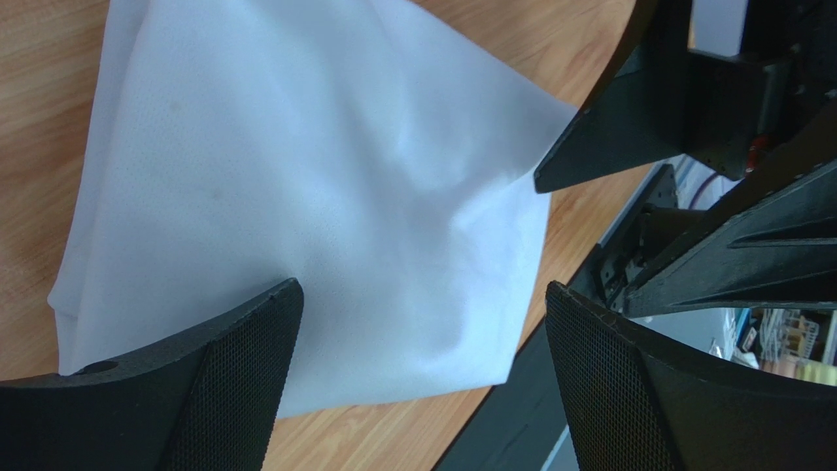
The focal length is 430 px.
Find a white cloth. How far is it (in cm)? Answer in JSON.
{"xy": [321, 141], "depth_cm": 16.9}
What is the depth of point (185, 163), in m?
0.14
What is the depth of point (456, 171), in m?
0.22
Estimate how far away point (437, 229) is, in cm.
20.7
